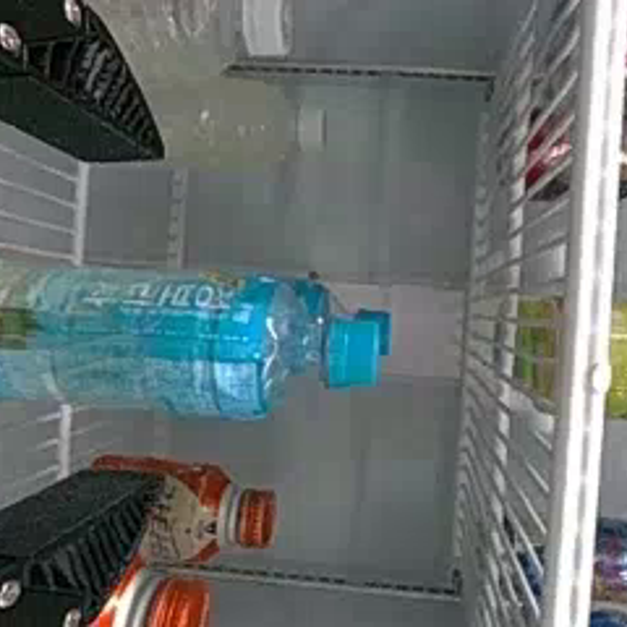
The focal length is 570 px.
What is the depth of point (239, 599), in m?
0.478
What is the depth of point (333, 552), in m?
0.535
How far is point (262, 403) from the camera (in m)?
0.238
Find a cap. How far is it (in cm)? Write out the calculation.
Location: (353, 333)
Endpoints: (351, 320), (351, 385)
Size in the image = 385 - 320 = 65 px
Real size ~ 2.8 cm
Distance = focal length * real size / size in the image = 570 * 2.8 / 65 = 24.6 cm
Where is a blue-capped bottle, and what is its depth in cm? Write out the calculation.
Location: (181, 343)
Endpoints: (134, 406), (142, 273)
Size in the image = sqrt((142 - 134)**2 + (406 - 273)**2) = 133 px
Real size ~ 5.8 cm
Distance = focal length * real size / size in the image = 570 * 5.8 / 133 = 24.9 cm
